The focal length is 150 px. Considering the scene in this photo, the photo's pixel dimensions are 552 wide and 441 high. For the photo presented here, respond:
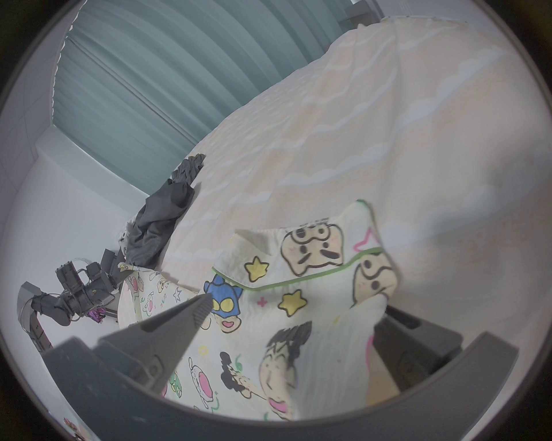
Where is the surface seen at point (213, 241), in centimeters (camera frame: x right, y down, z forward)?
(-8.7, 2.9, 19.9)

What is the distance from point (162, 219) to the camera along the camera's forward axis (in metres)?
0.333

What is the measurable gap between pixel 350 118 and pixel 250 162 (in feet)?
0.599

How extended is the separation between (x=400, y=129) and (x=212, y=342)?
24.1cm

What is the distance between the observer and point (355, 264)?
81mm

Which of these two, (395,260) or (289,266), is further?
(289,266)

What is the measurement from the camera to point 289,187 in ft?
0.517

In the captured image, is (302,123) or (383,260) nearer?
(383,260)

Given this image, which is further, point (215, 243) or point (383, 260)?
point (215, 243)

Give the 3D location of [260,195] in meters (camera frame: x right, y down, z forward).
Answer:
(-0.018, -0.030, 0.181)

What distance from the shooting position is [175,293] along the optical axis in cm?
19.6

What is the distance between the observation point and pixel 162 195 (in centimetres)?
32.8

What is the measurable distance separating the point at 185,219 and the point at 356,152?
38.2 centimetres

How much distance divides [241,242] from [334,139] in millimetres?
148

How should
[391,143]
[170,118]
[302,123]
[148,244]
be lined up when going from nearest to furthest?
[391,143], [302,123], [148,244], [170,118]

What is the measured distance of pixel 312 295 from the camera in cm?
9.0

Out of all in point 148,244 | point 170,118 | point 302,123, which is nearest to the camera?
point 302,123

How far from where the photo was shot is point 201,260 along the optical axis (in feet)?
0.644

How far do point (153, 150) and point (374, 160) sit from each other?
2070mm

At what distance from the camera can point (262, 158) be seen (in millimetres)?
211

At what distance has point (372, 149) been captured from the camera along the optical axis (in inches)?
4.21

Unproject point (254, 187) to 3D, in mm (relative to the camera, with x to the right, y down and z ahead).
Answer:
(-28, -43, 194)

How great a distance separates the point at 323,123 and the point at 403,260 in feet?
0.610
